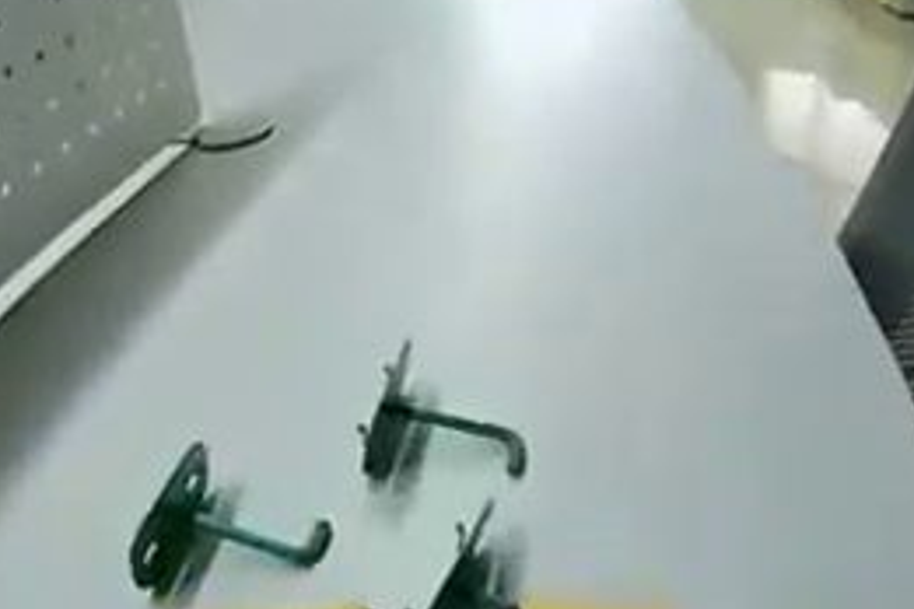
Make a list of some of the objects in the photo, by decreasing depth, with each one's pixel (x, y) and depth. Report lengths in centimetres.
green metal hook: [386, 439]; 20.2 cm
green metal hook: [180, 526]; 17.6 cm

